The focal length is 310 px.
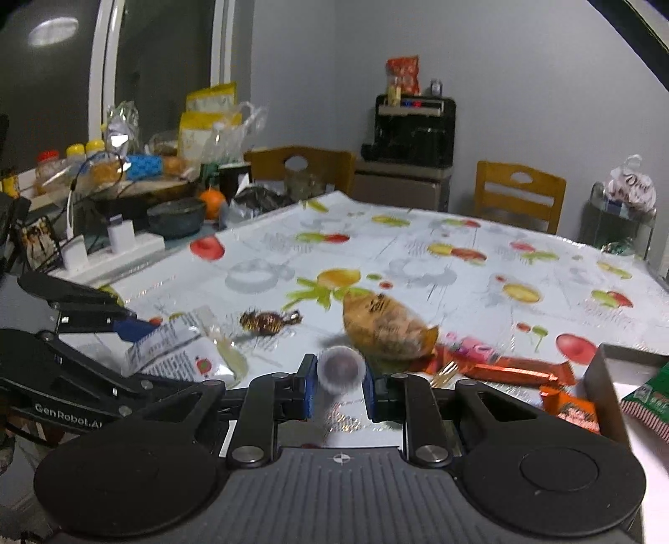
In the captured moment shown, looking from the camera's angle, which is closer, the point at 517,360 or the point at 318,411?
the point at 318,411

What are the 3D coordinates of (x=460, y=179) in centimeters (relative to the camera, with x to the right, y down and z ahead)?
(59.6, -53.8, 141.9)

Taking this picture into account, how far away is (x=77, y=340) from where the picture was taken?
0.244 meters

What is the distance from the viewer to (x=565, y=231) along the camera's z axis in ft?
4.084

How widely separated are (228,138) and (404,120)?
92.8 centimetres

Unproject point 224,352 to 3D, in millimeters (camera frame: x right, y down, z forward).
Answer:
(-77, 43, 193)

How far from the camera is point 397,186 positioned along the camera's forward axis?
1.220 metres

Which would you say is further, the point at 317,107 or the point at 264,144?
the point at 317,107

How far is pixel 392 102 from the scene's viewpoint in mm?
1296

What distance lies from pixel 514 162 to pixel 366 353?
1444 mm

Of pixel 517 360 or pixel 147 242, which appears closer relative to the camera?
pixel 517 360

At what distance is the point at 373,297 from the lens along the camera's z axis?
0.878 ft

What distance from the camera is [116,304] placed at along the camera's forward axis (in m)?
0.193

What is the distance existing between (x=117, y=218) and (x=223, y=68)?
3.589ft

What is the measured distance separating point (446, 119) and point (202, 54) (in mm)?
1179

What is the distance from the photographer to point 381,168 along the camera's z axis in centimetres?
126.2

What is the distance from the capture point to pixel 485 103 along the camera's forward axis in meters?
1.206
